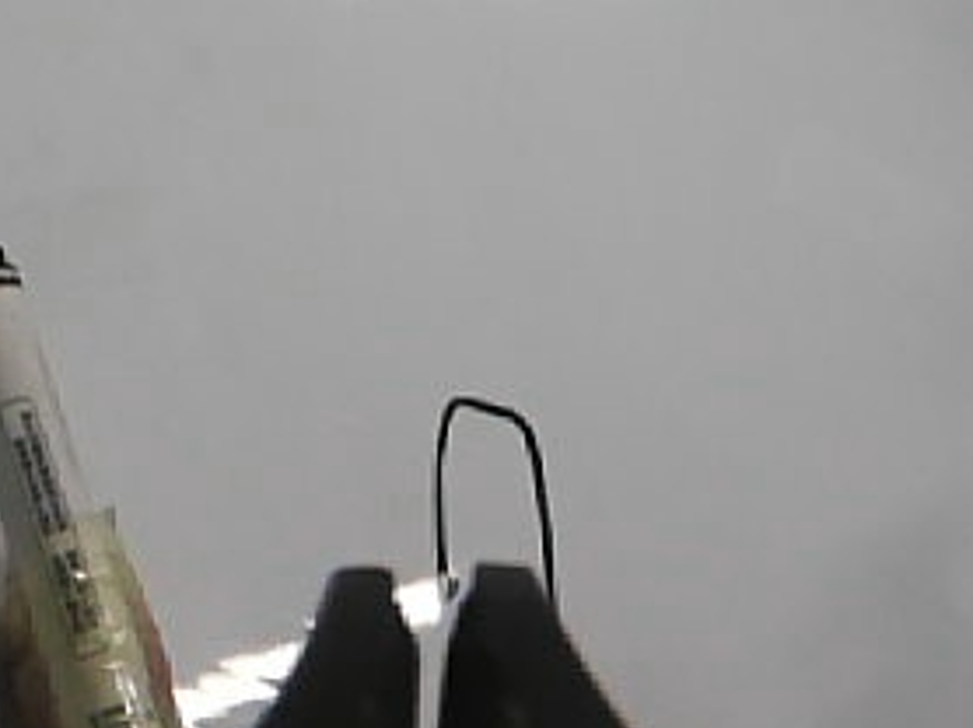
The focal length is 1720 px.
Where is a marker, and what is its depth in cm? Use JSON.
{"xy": [68, 565], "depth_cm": 28.0}
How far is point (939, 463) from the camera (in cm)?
50.4
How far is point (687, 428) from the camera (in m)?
0.431
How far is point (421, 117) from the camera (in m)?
0.421
